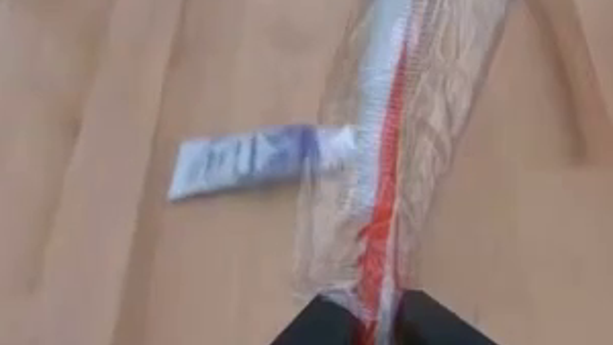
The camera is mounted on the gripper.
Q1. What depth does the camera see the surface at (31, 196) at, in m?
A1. approximately 0.355 m

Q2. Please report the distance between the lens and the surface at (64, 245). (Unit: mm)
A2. approximately 330 mm

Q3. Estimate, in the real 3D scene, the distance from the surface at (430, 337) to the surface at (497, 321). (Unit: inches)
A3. approximately 7.6 in

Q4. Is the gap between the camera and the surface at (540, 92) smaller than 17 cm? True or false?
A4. false

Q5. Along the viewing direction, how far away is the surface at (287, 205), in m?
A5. approximately 0.317 m

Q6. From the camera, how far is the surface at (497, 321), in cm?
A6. approximately 26.3 cm

